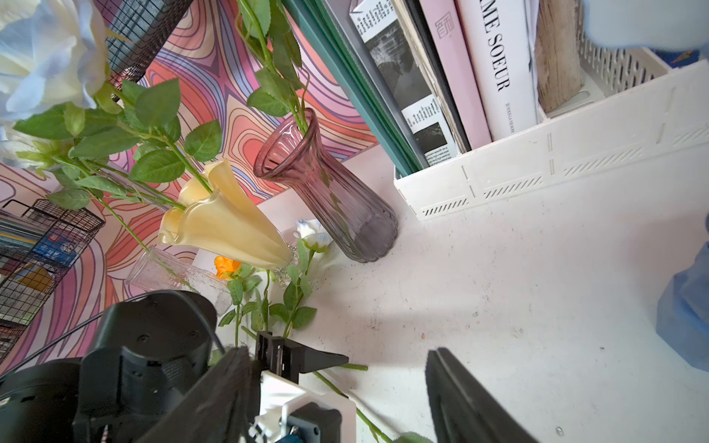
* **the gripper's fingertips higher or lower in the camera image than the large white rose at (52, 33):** Lower
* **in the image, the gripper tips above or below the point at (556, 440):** Above
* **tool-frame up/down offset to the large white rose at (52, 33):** Up by 11.3 cm
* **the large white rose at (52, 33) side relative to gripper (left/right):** Left
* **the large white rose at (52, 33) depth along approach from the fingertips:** 9.5 cm
